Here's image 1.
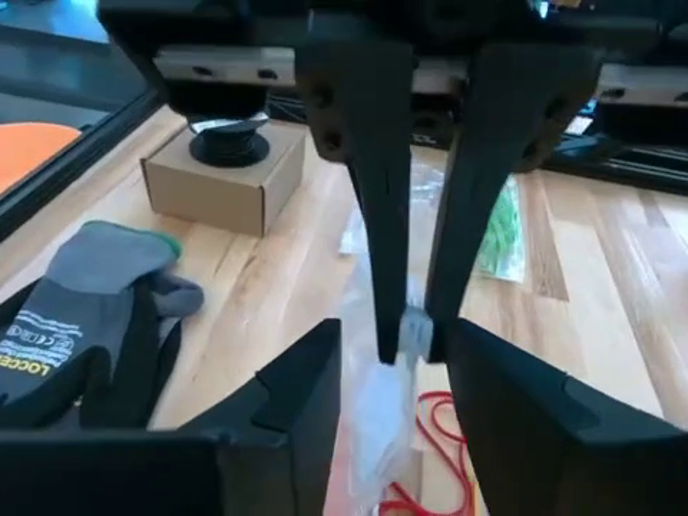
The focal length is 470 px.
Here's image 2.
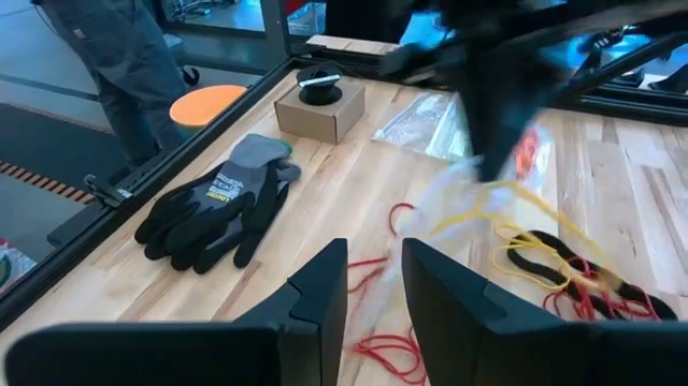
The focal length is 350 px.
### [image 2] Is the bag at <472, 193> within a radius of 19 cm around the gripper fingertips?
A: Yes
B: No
B

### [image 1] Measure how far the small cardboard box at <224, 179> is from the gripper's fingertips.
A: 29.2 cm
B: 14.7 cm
A

